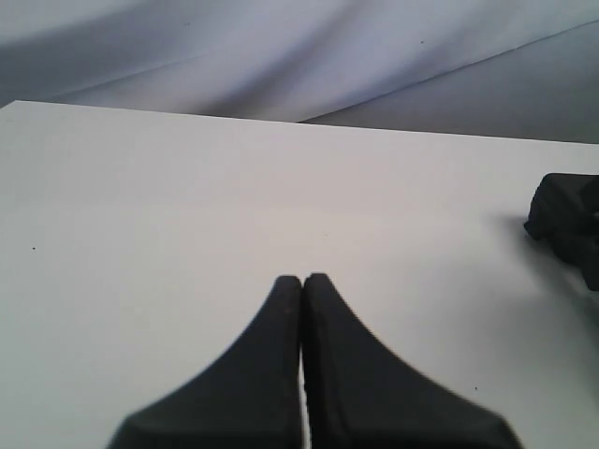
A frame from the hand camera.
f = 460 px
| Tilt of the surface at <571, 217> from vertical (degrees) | 7° |
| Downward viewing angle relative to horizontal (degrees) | 35° |
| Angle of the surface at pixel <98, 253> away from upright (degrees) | 90° |
